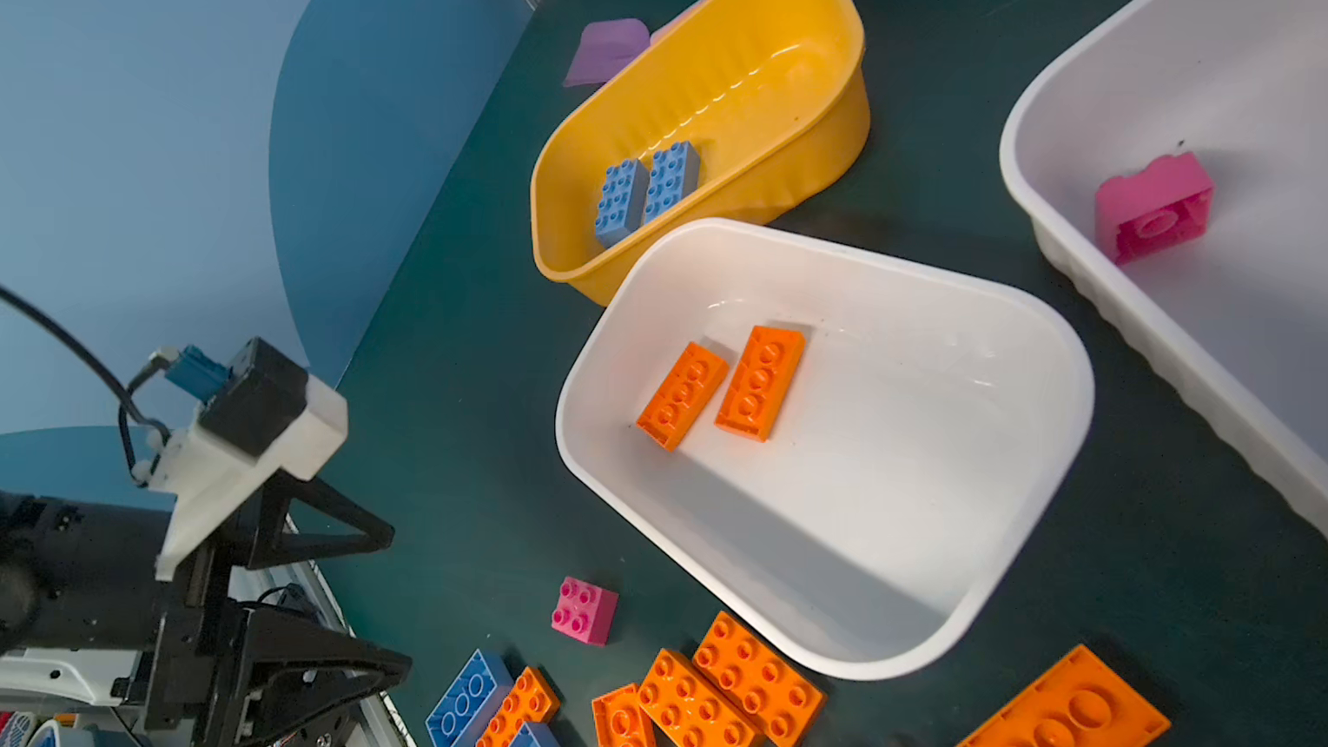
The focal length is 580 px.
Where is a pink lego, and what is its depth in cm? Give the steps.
Position in the image: (1152, 208)
Edge pixels: (1140, 172), (1167, 247)
Apparent size = √((1167 - 1140)² + (247 - 172)²) = 80 px
Physical size ≈ 3.4 cm
Depth = focal length · physical size / apparent size = 580 · 3.4 / 80 = 24.6 cm
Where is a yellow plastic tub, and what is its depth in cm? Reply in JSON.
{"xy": [747, 84], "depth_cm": 45.5}
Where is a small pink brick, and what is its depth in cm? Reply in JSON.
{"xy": [584, 610], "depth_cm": 36.4}
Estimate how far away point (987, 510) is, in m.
0.266
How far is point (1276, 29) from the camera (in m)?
0.248
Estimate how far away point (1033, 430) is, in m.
0.263
